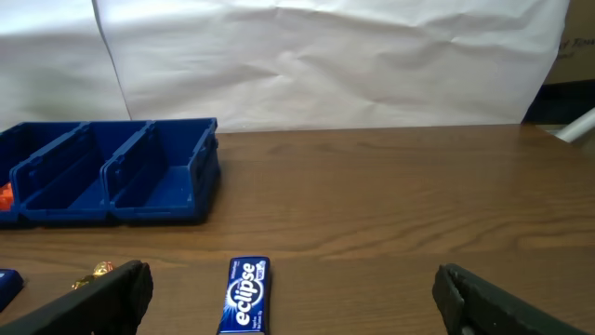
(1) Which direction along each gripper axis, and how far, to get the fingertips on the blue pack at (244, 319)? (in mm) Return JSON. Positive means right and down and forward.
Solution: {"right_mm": -43, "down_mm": 147, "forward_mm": 84}
